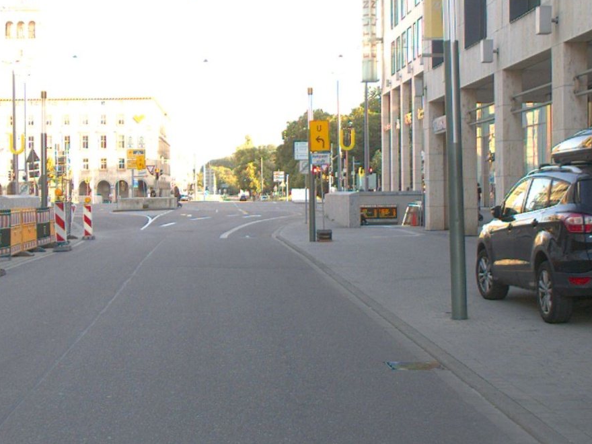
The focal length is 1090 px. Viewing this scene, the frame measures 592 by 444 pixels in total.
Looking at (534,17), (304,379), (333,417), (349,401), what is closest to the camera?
(333,417)

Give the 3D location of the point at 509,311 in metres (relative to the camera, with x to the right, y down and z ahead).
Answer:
(2.70, 1.08, 14.09)

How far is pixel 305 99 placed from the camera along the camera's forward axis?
33.0m

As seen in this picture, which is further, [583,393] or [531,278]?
[531,278]

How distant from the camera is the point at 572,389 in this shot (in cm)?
866

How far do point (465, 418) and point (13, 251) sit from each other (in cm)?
1812

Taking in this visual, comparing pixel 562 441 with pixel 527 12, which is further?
pixel 527 12

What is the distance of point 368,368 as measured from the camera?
10.0 m

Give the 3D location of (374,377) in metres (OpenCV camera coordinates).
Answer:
(0.67, 1.28, 9.53)

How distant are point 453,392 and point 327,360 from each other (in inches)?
68.6

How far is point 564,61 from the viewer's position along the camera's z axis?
23.0 meters

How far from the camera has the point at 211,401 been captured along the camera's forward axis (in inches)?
325

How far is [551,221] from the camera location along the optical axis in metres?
12.4

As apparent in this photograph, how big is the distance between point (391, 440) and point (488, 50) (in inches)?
873

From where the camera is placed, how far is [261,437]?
23.5 feet

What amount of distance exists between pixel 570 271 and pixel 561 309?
1.49 feet

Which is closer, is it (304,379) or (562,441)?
(562,441)

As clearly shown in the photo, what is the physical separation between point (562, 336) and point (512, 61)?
16341mm

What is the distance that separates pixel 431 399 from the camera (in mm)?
8521

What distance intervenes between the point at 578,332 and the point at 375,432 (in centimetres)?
503

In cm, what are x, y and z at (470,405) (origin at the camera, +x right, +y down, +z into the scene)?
(131, 132, 836)

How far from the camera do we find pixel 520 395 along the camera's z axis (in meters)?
8.49

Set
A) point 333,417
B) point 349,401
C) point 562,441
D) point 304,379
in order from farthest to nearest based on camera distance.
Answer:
point 304,379 > point 349,401 > point 333,417 > point 562,441
